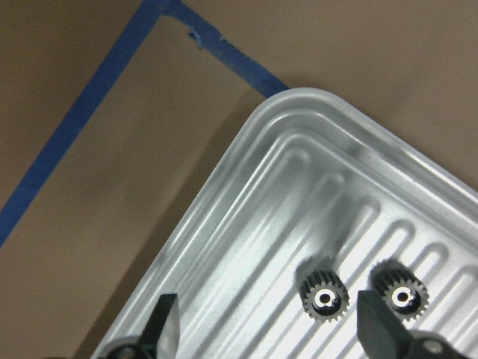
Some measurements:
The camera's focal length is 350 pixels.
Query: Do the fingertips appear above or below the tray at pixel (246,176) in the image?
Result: below
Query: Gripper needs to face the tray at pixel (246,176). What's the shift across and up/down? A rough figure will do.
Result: 0.01 metres to the left, 0.06 metres up
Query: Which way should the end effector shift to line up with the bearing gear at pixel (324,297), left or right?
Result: right
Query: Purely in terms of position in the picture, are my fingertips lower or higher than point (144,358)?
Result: higher
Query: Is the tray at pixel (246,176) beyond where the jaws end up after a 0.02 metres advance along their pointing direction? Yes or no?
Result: no
